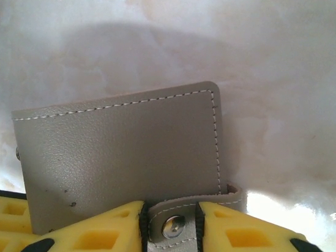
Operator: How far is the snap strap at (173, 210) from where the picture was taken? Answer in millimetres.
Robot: 92 millimetres
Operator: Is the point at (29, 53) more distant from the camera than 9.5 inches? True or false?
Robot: false
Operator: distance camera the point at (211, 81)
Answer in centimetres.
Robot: 9.9 centimetres
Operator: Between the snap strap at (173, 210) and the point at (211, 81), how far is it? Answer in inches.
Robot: 2.1 inches
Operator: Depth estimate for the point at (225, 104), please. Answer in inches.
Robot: 3.9 inches
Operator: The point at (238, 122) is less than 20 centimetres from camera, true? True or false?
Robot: true
